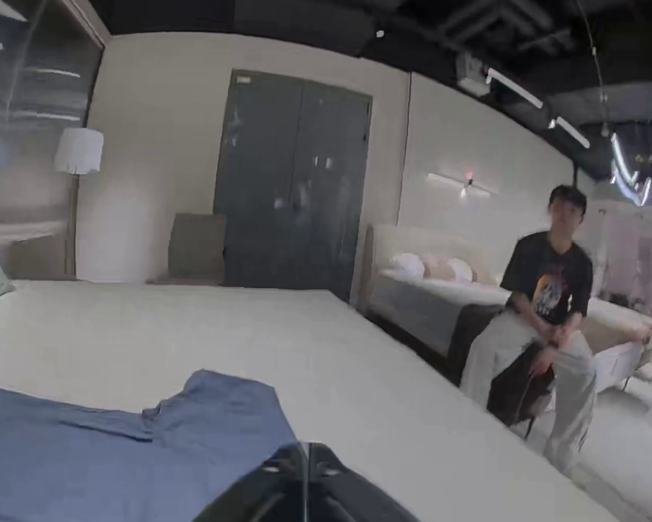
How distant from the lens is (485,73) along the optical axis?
8.026ft

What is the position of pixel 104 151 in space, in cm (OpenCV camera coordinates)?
(-202.8, -111.8, 229.7)

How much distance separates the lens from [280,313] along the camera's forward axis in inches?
38.44

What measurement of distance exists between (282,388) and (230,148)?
266.0 cm

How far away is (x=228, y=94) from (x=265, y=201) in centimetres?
112.8

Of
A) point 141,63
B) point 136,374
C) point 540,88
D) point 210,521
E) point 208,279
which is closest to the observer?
point 210,521

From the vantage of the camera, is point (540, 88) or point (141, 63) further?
point (540, 88)

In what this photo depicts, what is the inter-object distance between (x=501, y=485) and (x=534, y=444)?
1.295 metres

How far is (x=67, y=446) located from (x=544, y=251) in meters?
1.785

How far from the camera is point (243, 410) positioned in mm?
401

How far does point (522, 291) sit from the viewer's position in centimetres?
134.7

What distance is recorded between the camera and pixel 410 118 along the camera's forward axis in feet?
10.348

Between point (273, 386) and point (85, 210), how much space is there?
114.69 inches

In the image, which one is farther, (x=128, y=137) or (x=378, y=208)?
(x=378, y=208)

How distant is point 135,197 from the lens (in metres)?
2.451

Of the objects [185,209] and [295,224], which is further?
[295,224]

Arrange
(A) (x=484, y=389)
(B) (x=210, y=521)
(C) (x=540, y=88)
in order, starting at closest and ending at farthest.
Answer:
(B) (x=210, y=521) < (A) (x=484, y=389) < (C) (x=540, y=88)

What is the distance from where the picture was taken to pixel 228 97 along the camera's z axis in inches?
102.85

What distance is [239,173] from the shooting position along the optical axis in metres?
2.744

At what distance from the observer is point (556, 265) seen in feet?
4.087

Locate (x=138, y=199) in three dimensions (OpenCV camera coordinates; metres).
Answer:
(-1.700, -0.624, 2.460)

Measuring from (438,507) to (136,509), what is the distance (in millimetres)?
337

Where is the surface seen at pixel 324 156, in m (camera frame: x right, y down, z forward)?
(-0.005, -1.044, 2.965)
